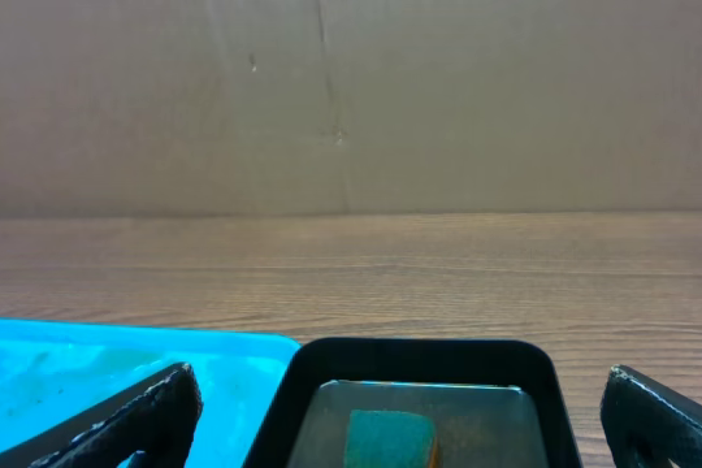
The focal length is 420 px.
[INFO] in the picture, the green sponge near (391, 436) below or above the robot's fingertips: below
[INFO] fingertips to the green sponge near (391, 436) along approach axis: 11.0 centimeters
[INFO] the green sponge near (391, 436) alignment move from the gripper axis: left by 0.4 centimeters, down by 14.9 centimeters
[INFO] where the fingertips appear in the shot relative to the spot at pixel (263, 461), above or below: above
